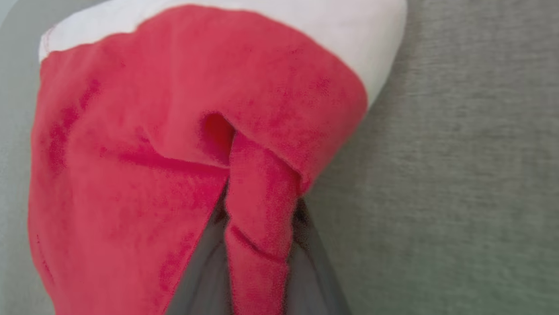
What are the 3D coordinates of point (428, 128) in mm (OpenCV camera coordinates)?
(49, -10, 111)

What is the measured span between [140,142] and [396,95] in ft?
0.319

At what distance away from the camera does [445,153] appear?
10.7cm

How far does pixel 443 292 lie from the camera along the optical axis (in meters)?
0.104

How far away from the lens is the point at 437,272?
0.105 m

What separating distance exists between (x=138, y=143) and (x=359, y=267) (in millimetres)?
93

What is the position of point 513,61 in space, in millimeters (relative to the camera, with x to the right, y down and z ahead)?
(72, -29, 101)

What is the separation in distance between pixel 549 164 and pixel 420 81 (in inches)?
1.71

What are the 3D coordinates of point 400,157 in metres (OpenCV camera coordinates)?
(0.040, 0.000, 0.114)

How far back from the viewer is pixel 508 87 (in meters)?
0.101

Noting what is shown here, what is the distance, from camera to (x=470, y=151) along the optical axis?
0.104 metres

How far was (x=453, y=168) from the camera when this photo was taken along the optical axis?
0.106 m

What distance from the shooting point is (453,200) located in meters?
0.105

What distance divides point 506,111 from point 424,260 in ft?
0.169

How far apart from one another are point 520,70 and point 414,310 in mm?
80

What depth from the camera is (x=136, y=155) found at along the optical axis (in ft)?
0.422

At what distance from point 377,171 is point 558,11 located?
0.239 feet

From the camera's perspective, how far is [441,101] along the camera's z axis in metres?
0.110
